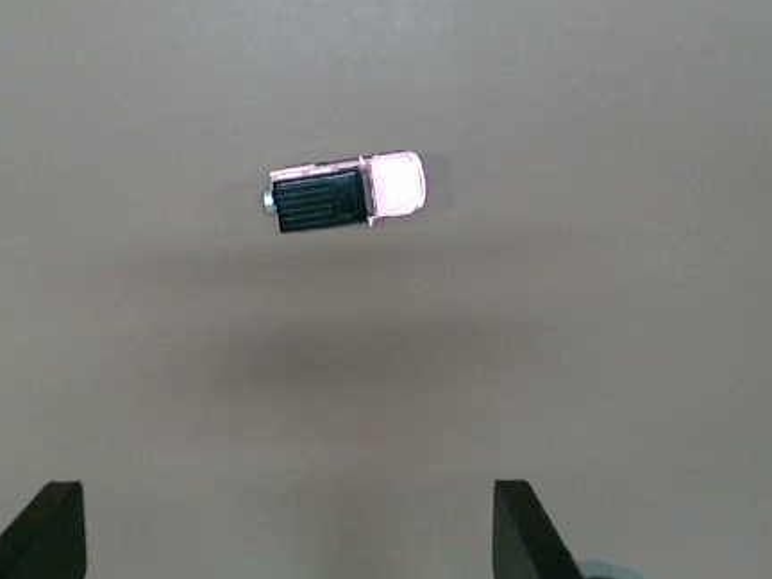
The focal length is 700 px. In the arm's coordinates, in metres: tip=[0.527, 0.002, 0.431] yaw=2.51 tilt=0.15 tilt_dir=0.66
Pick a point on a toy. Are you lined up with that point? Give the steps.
Toy: at (347, 195)
Spot straight below the gripper: (342, 190)
Gap right in the picture ≈ 0.004 m
Gap up in the picture ≈ -0.004 m
Picture right, in the arm's axes = (cos(yaw), sin(yaw)) = (cos(2.51), sin(2.51)) = (-0.807, 0.590)
Picture up, in the arm's axes = (-sin(yaw), cos(yaw)) = (-0.590, -0.807)
Move = gap right × picture right + gap up × picture up = 0.004 × (-0.807, 0.590) + (-0.004) × (-0.590, -0.807) = (-0.001, 0.006) m
Goal = tip + move = (0.527, 0.002) + (-0.001, 0.006) = (0.526, 0.008) m
Distance to move = √((-0.001)² + 0.006²) = 0.006 m
Lined up (within 0.02 m)? 0.006 < 0.02, so yes
